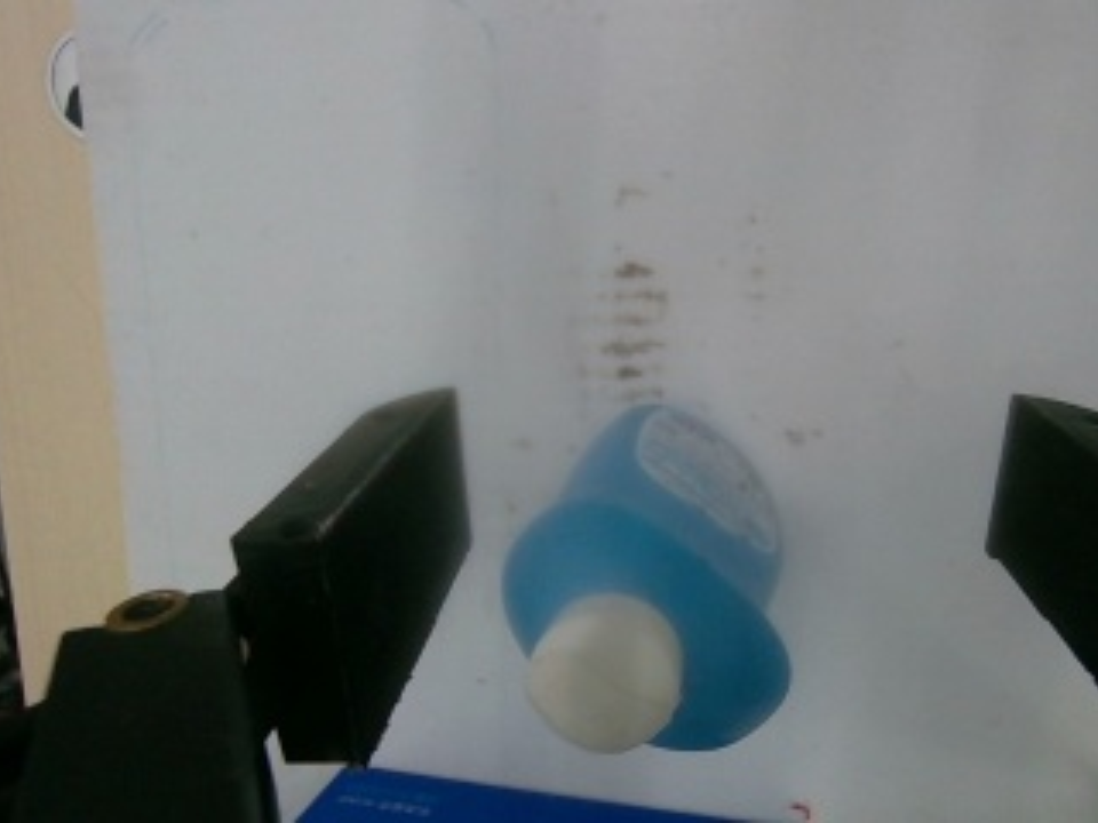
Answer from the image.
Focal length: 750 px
In the real world, how wide is the white cap? Use a full sentence.
The real-world width of the white cap is close to 3.2 cm.

need distance the bottle at (643, 567) to the white cap at (609, 653)
Use a full sentence.
Measured in 3D, the distance from the bottle at (643, 567) to the white cap at (609, 653) is 2.9 cm.

Work out whether the white cap or the bottle is the more distant one. Use a full sentence.
Ranking the white cap and the bottle by depth, the farther comes out as the bottle.

